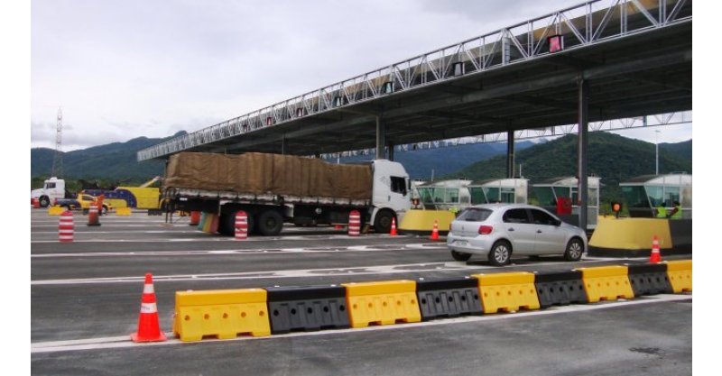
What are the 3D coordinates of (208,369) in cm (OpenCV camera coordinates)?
(-156, 186, 611)

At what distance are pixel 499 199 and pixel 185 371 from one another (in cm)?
3056

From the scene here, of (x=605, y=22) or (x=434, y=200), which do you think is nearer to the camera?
(x=605, y=22)

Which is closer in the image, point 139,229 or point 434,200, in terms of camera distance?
point 139,229

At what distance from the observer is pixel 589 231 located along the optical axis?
2827 cm

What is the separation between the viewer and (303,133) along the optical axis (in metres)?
48.5

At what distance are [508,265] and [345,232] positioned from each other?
13218 millimetres

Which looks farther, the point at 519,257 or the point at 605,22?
the point at 605,22

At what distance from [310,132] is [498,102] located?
17.9 m

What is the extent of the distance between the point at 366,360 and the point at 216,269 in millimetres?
8173

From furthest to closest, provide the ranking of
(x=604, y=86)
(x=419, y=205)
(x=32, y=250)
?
(x=419, y=205) > (x=604, y=86) > (x=32, y=250)

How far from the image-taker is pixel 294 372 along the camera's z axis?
19.9 feet

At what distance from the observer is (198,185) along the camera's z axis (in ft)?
72.0

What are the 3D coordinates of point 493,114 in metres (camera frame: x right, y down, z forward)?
(8.61, -4.82, 38.72)

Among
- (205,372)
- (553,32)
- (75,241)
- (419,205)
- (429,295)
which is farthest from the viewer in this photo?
(419,205)

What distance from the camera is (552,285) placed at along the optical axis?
9953 mm

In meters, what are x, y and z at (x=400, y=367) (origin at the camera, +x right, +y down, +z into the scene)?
(0.42, 1.92, 6.34)

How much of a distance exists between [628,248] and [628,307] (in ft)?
26.8

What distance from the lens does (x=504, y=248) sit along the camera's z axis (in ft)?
48.4

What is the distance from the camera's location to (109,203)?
52.3 m

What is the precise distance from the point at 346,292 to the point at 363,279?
4.46 meters

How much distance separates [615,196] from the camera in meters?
64.6

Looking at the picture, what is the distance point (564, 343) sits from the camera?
7.46 m
